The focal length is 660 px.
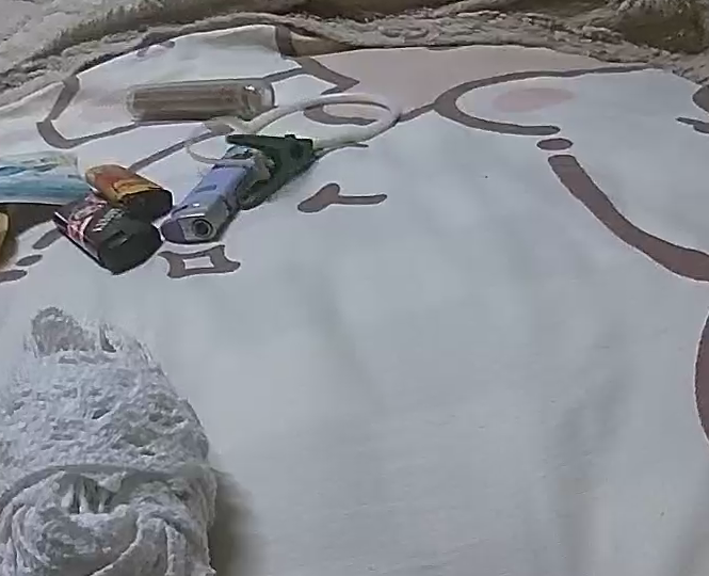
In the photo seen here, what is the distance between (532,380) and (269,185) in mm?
158

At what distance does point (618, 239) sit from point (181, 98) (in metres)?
0.289

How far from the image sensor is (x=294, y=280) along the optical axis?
21.0 centimetres

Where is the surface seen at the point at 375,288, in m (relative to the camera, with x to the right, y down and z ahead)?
(0.006, 0.000, 0.196)

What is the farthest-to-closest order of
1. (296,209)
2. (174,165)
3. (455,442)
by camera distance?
(174,165) > (296,209) > (455,442)

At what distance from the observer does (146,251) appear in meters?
0.246

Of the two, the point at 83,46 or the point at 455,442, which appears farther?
the point at 83,46

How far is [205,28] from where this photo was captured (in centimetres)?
46.9

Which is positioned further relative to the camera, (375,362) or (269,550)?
(375,362)

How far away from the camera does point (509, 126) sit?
11.40 inches

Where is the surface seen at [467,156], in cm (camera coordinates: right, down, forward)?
(4.7, -5.5, 26.7)

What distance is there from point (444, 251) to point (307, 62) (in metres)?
0.269

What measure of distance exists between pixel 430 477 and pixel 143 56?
0.419 metres

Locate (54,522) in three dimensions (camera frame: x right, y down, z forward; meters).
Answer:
(-0.047, 0.036, 0.092)

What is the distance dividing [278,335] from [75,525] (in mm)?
99

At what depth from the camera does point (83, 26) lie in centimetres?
50.9

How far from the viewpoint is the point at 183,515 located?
4.04 inches

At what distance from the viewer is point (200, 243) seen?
0.803 ft

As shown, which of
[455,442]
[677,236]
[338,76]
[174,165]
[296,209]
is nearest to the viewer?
[455,442]

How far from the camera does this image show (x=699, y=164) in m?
0.233

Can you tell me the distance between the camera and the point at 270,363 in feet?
0.577

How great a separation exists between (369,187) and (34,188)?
17.0 cm

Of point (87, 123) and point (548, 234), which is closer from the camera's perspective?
point (548, 234)
